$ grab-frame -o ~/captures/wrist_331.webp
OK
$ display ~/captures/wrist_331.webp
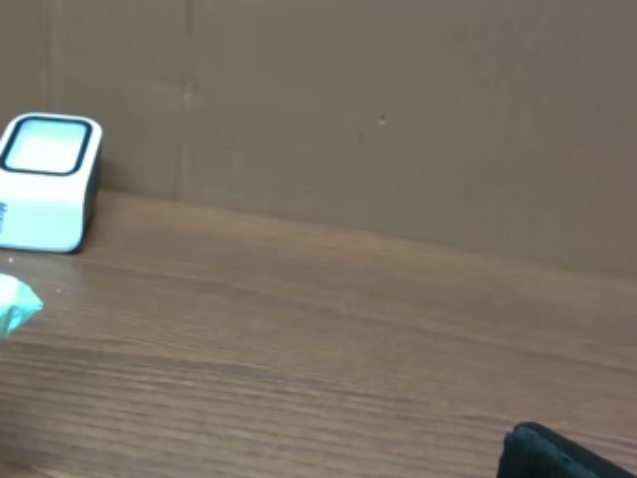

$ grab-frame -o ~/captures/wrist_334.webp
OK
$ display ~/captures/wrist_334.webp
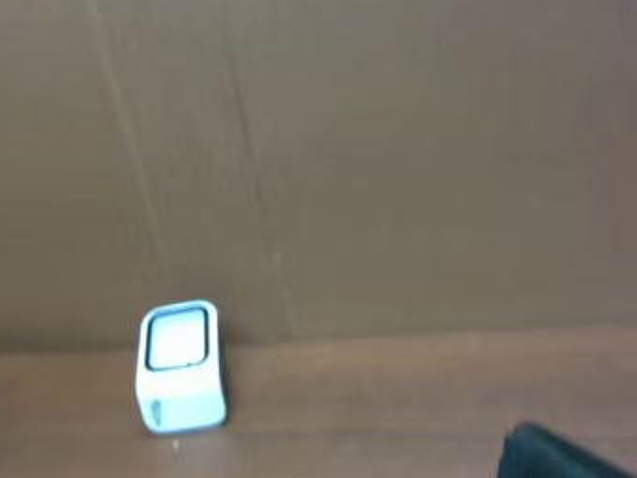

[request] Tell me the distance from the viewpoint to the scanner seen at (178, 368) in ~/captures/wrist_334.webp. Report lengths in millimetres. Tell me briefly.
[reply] It's roughly 622 mm from the lens.
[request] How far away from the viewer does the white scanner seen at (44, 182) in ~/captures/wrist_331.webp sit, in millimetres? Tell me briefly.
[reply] About 474 mm from the camera.
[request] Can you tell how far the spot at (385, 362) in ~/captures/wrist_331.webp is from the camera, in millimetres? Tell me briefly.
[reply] It's about 435 mm away.
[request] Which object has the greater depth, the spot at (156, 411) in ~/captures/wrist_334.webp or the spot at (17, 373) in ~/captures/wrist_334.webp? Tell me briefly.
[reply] It would be the spot at (17, 373) in ~/captures/wrist_334.webp.
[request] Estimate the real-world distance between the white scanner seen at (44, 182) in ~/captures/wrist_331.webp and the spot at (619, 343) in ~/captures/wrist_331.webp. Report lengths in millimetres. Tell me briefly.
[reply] Just about 473 mm.
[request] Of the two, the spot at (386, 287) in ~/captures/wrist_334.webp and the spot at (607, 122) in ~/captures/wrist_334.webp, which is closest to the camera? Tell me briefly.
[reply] It's the spot at (607, 122) in ~/captures/wrist_334.webp.
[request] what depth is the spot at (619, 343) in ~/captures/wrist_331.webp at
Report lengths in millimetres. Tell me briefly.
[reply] It's about 514 mm away.
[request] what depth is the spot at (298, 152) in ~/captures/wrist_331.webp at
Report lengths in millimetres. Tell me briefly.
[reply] That's 604 mm.
